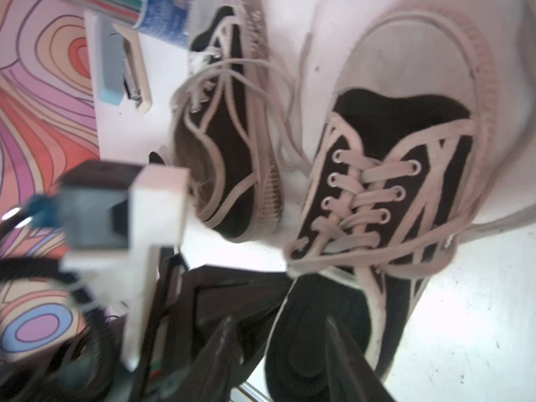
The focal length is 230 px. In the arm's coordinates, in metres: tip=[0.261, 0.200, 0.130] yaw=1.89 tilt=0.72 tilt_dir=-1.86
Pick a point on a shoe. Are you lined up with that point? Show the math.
Shoe: at (217, 126)
Spot straight below the gripper: (338, 281)
Error right in the picture: about -0.110 m
Error up in the picture: about 0.102 m
Picture right, in the arm's axes = (cos(yaw), sin(yaw)) = (cos(1.89), sin(1.89)) = (-0.314, 0.949)
Picture up, in the arm's axes = (-sin(yaw), cos(yaw)) = (-0.949, -0.314)
Move = error right * picture right + error up * picture up = -0.110 * (-0.314, 0.949) + 0.102 * (-0.949, -0.314) = (-0.062, -0.136) m
Target = tip + move = (0.261, 0.200) + (-0.062, -0.136) = (0.199, 0.064) m
Distance to move = sqrt((-0.062)^2 + (-0.136)^2) = 0.149 m
Lined up (within 0.02 m)? 0.149 >= 0.02, so no
